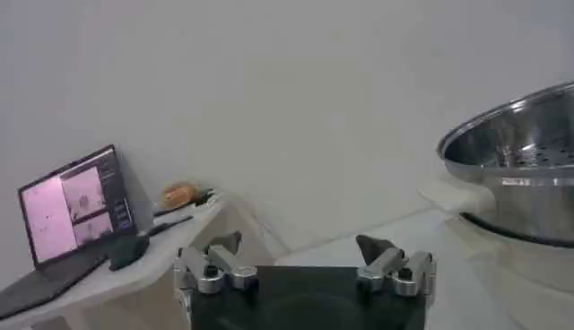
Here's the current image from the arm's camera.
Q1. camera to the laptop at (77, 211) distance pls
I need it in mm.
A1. 843

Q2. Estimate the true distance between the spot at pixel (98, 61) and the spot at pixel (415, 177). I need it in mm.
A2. 858

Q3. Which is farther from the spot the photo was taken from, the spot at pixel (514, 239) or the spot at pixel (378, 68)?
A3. spot at pixel (378, 68)

